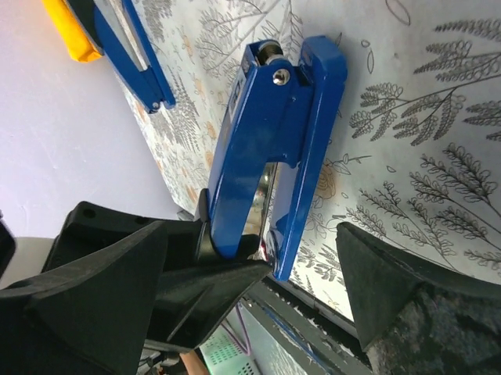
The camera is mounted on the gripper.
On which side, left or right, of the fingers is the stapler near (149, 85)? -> left
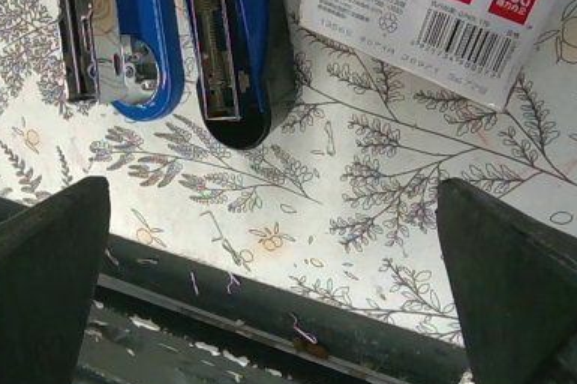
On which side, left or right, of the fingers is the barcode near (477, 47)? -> right
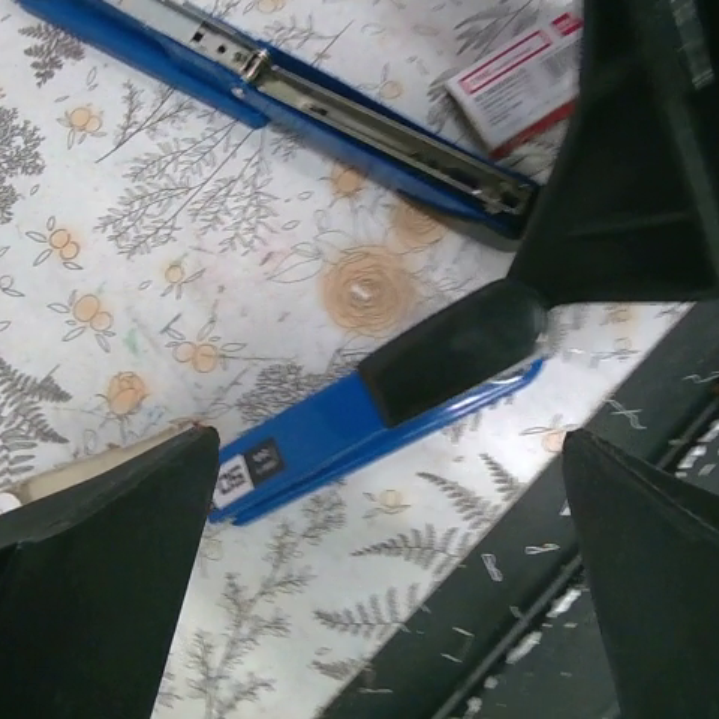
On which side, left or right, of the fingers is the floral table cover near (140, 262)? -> left
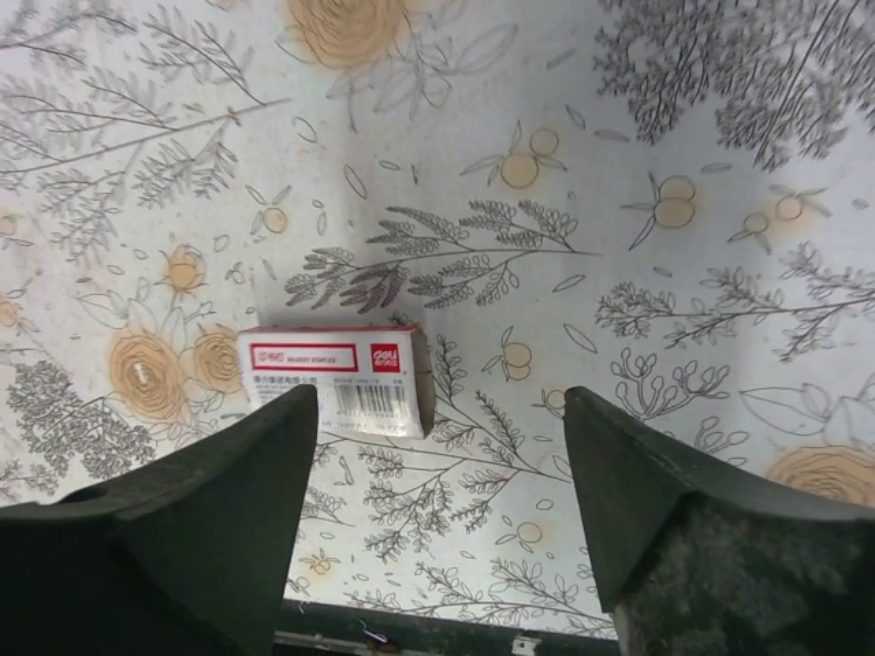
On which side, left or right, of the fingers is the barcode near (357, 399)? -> left
